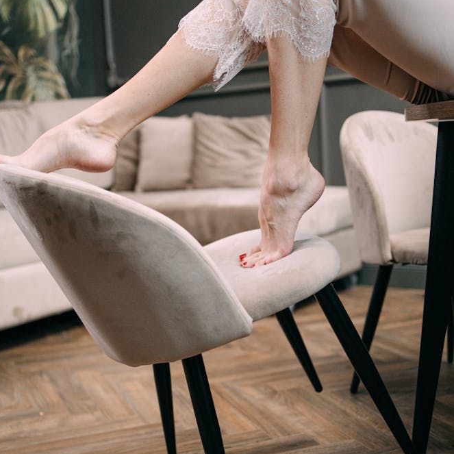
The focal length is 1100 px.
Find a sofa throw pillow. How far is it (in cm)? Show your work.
Location: (229, 151)
Edge pixels: (192, 179), (269, 121)
Size in the image = sqrt((269 - 192)**2 + (179 - 121)**2) = 96 px
Real size ~ 33.9 cm
Distance from the camera = focal length * real size / size in the image = 1100 * 33.9 / 96 = 388.4 cm
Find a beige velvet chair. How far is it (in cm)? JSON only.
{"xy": [173, 295], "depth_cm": 156.2}
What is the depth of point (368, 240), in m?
2.23
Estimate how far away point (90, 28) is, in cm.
470.2
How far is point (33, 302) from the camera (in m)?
3.09
